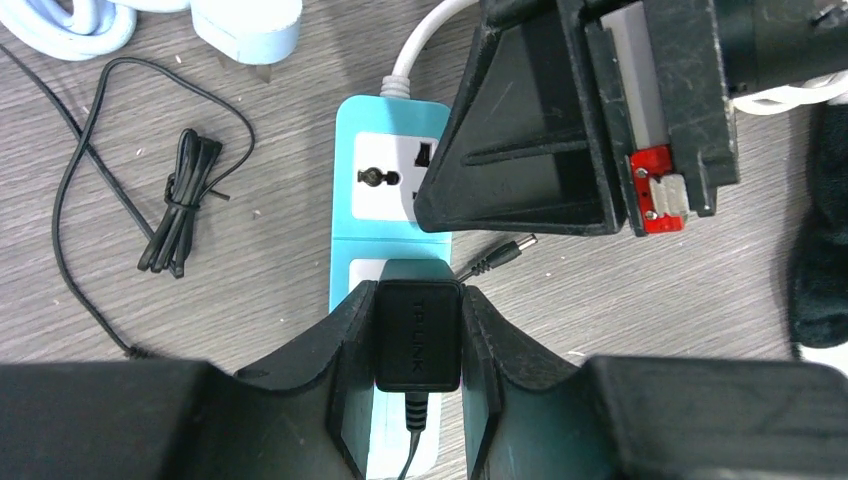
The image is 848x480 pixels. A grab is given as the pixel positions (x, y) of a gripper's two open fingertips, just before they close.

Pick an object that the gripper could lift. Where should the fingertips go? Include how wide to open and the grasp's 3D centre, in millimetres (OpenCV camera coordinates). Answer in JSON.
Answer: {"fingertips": [[141, 170], [233, 215]], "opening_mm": 41, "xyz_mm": [-101, -21, 185]}

